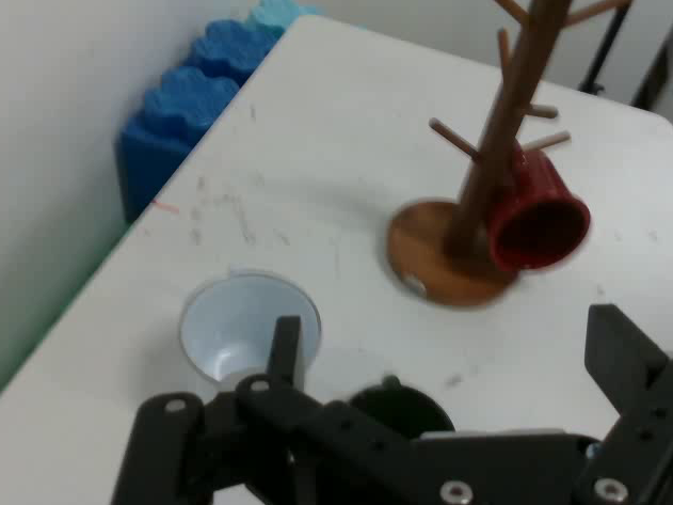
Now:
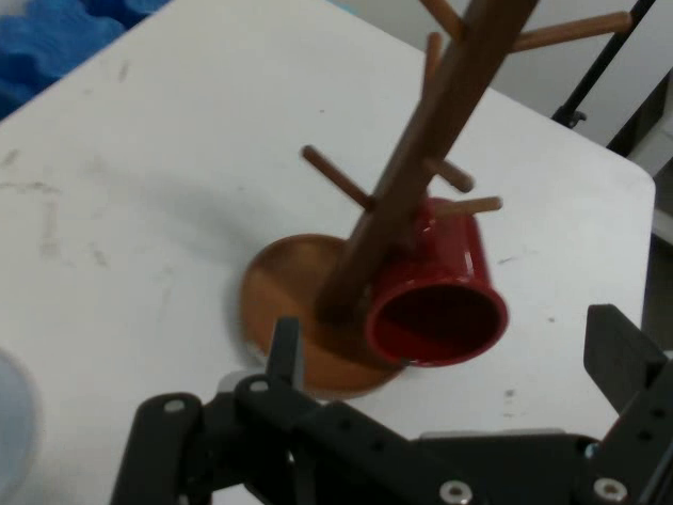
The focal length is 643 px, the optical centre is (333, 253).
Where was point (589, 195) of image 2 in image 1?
[624, 143]
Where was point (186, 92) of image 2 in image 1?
[300, 119]
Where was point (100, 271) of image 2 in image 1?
[287, 247]
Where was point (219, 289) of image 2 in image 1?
[369, 248]
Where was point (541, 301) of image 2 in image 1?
[605, 224]
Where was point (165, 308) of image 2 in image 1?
[338, 264]
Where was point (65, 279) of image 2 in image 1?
[267, 255]
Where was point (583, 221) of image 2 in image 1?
[624, 163]
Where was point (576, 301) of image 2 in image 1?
[633, 220]
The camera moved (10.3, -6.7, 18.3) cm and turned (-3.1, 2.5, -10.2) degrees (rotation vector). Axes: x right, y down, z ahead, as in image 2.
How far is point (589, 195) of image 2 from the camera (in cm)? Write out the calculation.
Match in image 1: (624, 143)
Lens distortion: small
Corrected for the turn = (624, 143) rotated by (3.1, -2.5, 10.2) degrees = (611, 160)
Parallax in y = 160 - 195 = -35 px
Pixels from centre = 160 - 253 = -93 px
Depth = (focal length · move down - pixels from centre · move ahead) / parallax = (643 · (-6.7) - (-93) · 18.3) / (-35) = (-4308.1 - (-1701.9)) / (-35) = -2606.2 / (-35) = 74.5 cm
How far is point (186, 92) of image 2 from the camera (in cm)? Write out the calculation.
Match in image 1: (300, 119)
Lens distortion: small
Corrected for the turn = (300, 119) rotated by (3.1, -2.5, 10.2) degrees = (299, 76)
Parallax in x = 299 - 186 = 113 px
Pixels from centre = 299 - 333 = -34 px
Depth = (focal length · move right - pixels from centre · move ahead) / parallax = (643 · 10.3 - (-34) · 18.3) / 113 = (6622.9 - (-622.2)) / 113 = 7245.1 / 113 = 64.1 cm
